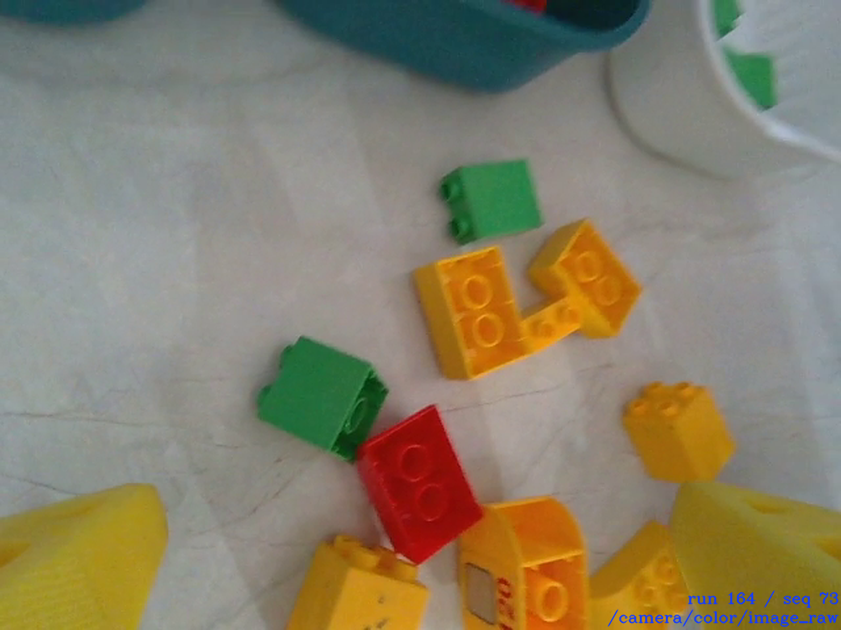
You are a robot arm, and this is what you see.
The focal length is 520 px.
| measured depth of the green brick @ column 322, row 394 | 17 centimetres |
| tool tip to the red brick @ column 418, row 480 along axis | 7 centimetres |
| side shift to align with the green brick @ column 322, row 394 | left by 3 centimetres |
